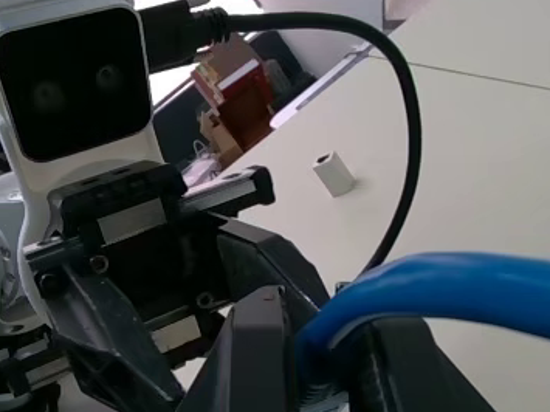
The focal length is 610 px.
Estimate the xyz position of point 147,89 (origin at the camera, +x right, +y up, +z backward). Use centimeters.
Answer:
(-3.7, 3.4, -17.7)

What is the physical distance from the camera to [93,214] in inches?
6.53

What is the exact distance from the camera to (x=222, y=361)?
0.236ft

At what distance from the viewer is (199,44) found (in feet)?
0.617

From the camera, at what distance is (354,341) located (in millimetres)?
78

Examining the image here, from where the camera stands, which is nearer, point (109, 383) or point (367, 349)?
point (367, 349)

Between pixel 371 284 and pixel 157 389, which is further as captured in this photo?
pixel 157 389

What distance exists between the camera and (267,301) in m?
0.087

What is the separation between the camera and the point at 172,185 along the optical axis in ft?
0.579

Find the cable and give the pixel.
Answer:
[505, 301]

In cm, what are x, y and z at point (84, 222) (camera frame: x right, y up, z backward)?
(-5.2, -0.4, -16.5)

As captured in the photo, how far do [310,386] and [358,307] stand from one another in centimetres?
2.0

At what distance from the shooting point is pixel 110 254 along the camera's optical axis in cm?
16.9

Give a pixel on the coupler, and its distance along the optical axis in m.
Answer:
[333, 171], 0.552 m

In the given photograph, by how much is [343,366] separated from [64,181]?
0.415 ft

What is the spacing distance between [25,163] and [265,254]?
0.076 metres

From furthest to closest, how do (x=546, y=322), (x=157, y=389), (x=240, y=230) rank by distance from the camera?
1. (x=240, y=230)
2. (x=157, y=389)
3. (x=546, y=322)

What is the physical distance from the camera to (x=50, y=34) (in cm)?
15.8
